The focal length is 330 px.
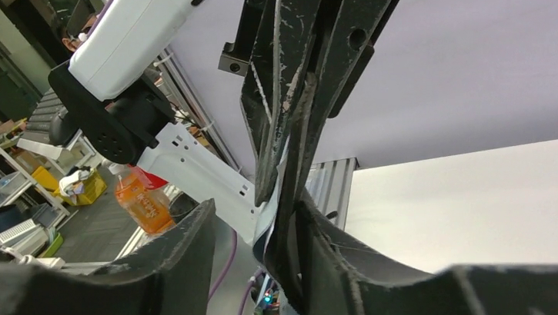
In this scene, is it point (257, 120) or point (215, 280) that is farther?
point (215, 280)

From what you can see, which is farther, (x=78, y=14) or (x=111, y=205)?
(x=111, y=205)

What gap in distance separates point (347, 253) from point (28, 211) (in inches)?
161.05

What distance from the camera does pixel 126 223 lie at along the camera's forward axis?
2668 mm

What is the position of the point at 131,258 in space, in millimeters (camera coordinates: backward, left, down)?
(-81, 37, 26)

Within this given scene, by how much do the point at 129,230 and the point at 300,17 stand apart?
2.768m

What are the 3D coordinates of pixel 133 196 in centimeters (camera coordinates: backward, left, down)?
(-76.0, 34.3, 9.2)

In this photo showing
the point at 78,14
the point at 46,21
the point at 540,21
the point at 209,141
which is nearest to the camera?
the point at 540,21

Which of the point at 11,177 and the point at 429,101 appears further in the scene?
the point at 11,177

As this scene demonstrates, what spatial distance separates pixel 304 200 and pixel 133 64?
25.4cm

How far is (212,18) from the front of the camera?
0.627 meters

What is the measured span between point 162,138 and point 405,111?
456 mm

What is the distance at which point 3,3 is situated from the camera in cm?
373.4

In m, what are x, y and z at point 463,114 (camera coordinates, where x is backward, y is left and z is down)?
(-0.615, -0.329, -0.077)

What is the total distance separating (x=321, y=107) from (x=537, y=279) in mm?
114

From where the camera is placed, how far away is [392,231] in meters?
0.547

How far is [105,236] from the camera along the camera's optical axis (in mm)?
2647

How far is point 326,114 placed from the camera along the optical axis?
14.6 centimetres

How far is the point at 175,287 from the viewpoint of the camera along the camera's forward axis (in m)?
0.070

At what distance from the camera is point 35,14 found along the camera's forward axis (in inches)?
153.69

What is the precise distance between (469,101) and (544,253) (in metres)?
0.275

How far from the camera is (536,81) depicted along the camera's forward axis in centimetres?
55.0

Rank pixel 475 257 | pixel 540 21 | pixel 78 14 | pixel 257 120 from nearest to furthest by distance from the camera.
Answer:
pixel 257 120, pixel 475 257, pixel 540 21, pixel 78 14
